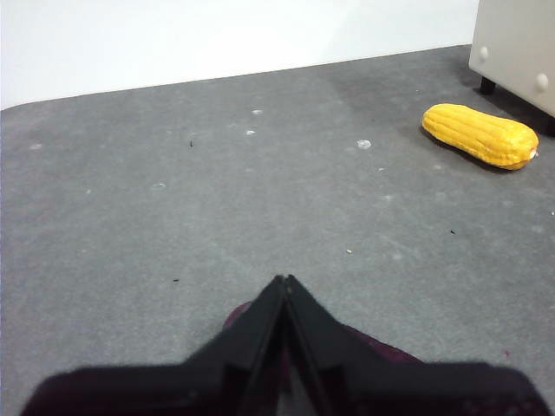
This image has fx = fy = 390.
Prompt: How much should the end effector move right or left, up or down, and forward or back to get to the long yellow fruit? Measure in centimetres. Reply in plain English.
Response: The end effector reaches the long yellow fruit with its fingertips after moving 19.7 cm to the right, 0.1 cm up and 25.4 cm forward.

